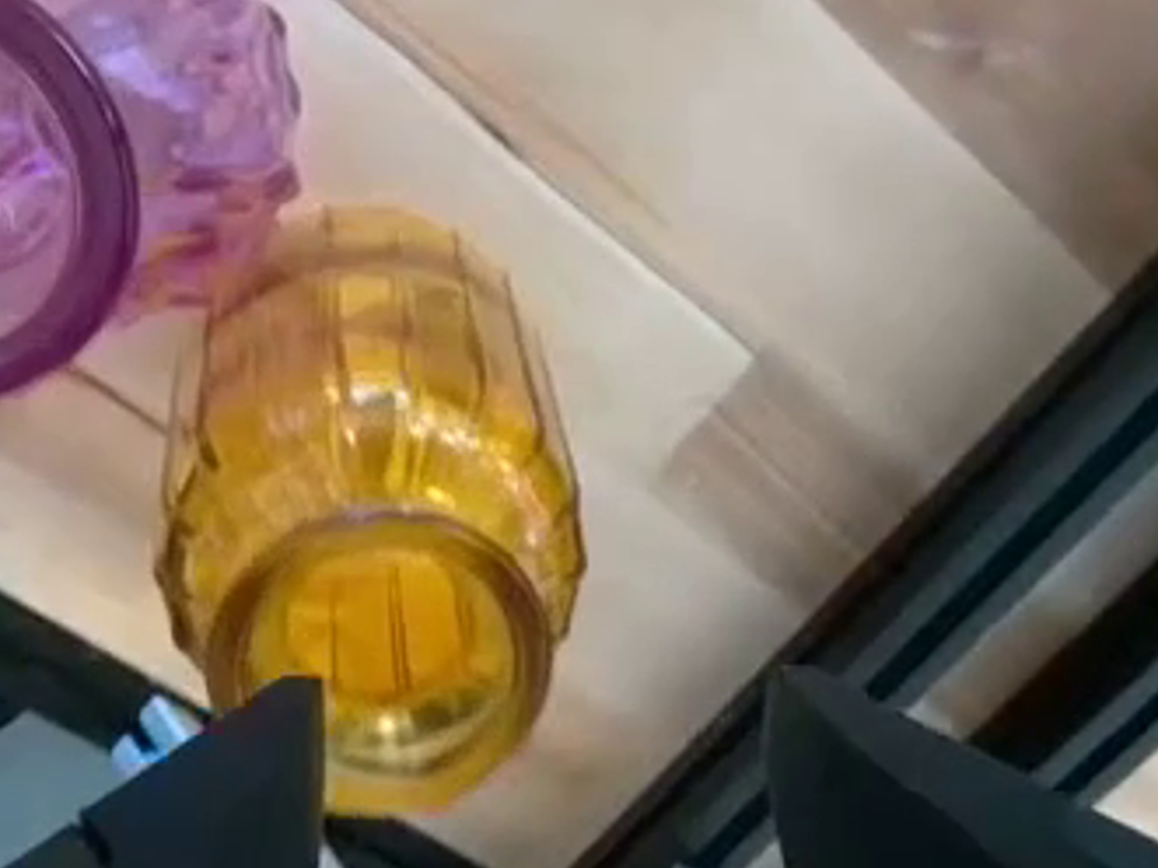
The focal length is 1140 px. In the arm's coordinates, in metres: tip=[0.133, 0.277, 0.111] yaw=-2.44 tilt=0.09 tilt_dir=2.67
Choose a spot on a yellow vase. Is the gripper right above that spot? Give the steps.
Yellow vase: pixel (365, 495)
Spot straight below the gripper: (533, 617)
Offset right in the image ≈ -0.018 m
Offset up in the image ≈ 0.014 m
Image right, in the arm's axes = (cos(yaw), sin(yaw)) = (cos(-2.44), sin(-2.44)) = (-0.764, -0.645)
Image up, in the arm's axes = (-sin(yaw), cos(yaw)) = (0.645, -0.764)
Move = offset right · image right + offset up · image up = -0.018 · (-0.764, -0.645) + 0.014 · (0.645, -0.764) = (0.023, 0.001) m
New position = tip + move = (0.133, 0.277) + (0.023, 0.001) = (0.156, 0.278) m
Distance to move = √(0.023² + 0.001²) = 0.023 m
Lined up (within 0.02 m)? 0.023 ≥ 0.02, so no
